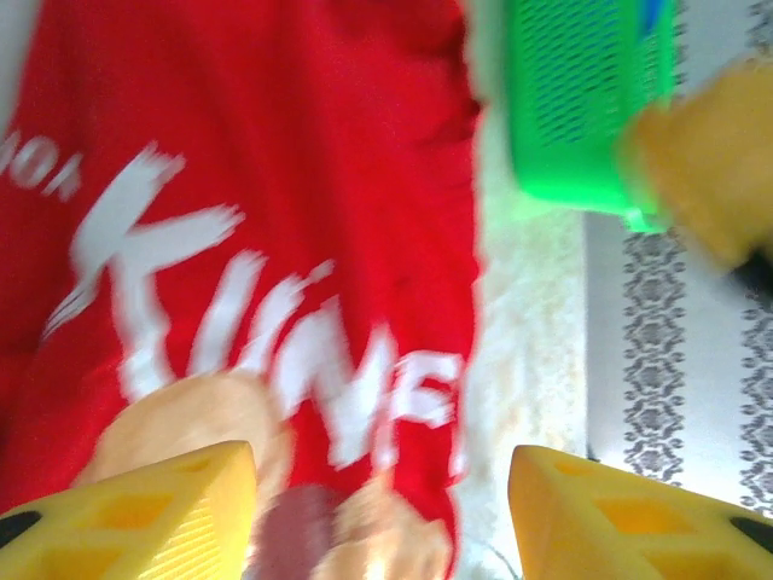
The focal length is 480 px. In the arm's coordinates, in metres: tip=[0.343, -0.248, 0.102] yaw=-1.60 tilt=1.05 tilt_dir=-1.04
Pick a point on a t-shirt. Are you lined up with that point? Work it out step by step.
T-shirt: at (151, 126)
Where the gripper would land if lowered straight down: (190, 420)
Gap right in the image ≈ -0.001 m
Gap up in the image ≈ 0.085 m
Image right, in the arm's axes = (cos(yaw), sin(yaw)) = (cos(-1.60), sin(-1.60)) = (-0.029, -1.000)
Image up, in the arm's axes = (-sin(yaw), cos(yaw)) = (1.000, -0.029)
Move = gap right * image right + gap up * image up = -0.001 * (-0.029, -1.000) + 0.085 * (1.000, -0.029) = (0.085, -0.001) m
New position = tip + move = (0.343, -0.248) + (0.085, -0.001) = (0.428, -0.249) m
Distance to move = sqrt(0.085^2 + (-0.001)^2) = 0.085 m
Lined up (within 0.02 m)? 0.085 >= 0.02, so no
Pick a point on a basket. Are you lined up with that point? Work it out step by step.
Basket: at (588, 61)
Where the gripper would land if lowered straight down: (190, 420)
Gap right in the image ≈ 0.271 m
Gap up in the image ≈ 0.202 m
Image right, in the arm's axes = (cos(yaw), sin(yaw)) = (cos(-1.60), sin(-1.60)) = (-0.029, -1.000)
Image up, in the arm's axes = (-sin(yaw), cos(yaw)) = (1.000, -0.029)
Move = gap right * image right + gap up * image up = 0.271 * (-0.029, -1.000) + 0.202 * (1.000, -0.029) = (0.194, -0.277) m
New position = tip + move = (0.343, -0.248) + (0.194, -0.277) = (0.537, -0.525) m
Distance to move = sqrt(0.194^2 + (-0.277)^2) = 0.338 m
Lined up (within 0.02 m)? 0.338 >= 0.02, so no
